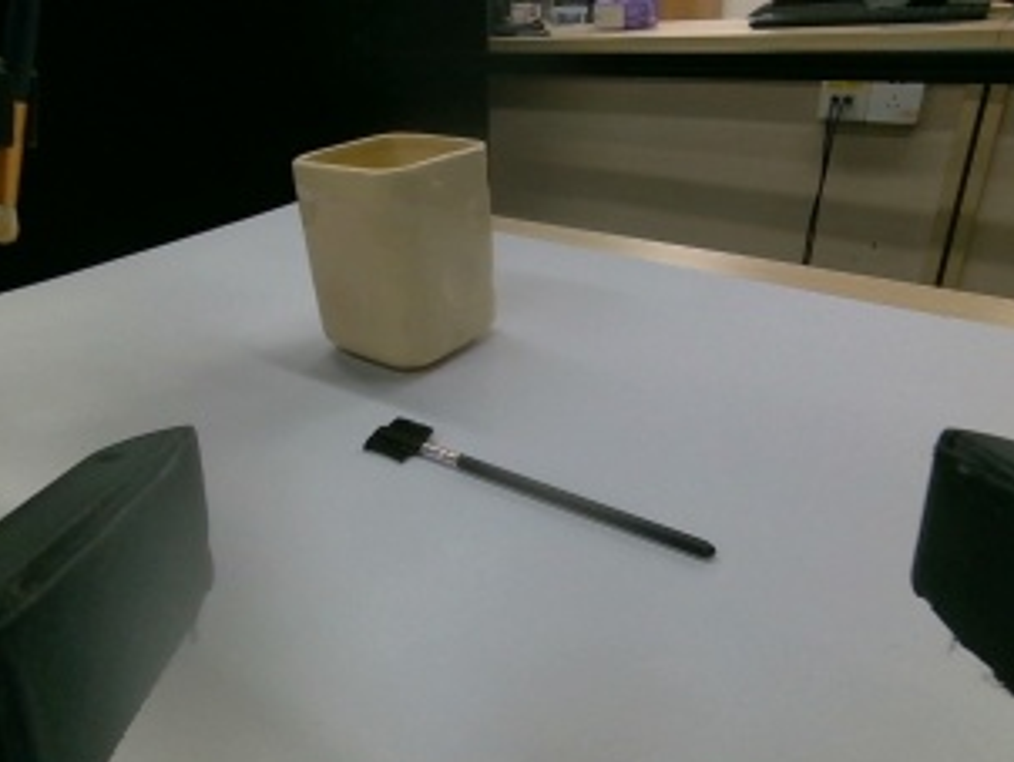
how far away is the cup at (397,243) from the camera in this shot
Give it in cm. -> about 35.7 cm
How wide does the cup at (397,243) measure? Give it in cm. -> about 9.8 cm
